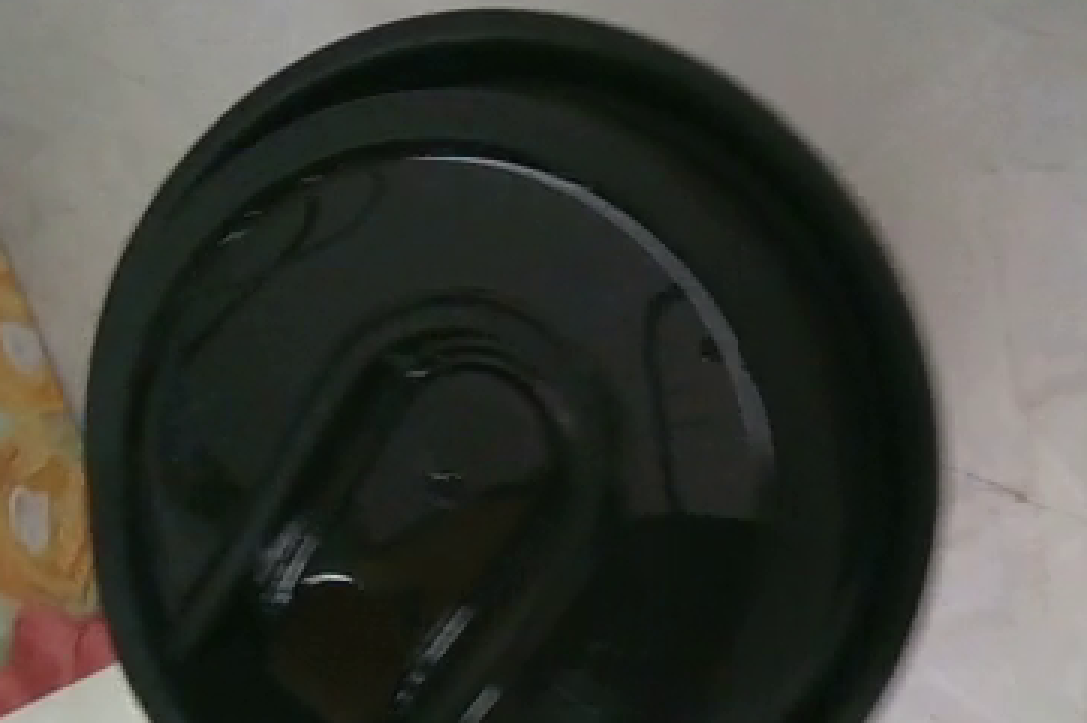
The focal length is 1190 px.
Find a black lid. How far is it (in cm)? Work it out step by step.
Location: (510, 420)
Opposite edges: (88, 454), (934, 454)
Span in the image = 934 - 88 = 846 px
Physical span ≈ 7.9 cm
Depth = focal length * physical span / span in the image = 1190 * 7.9 / 846 = 11.1 cm
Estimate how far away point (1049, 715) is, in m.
0.21
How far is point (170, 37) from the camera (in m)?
0.24
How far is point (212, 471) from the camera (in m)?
0.11
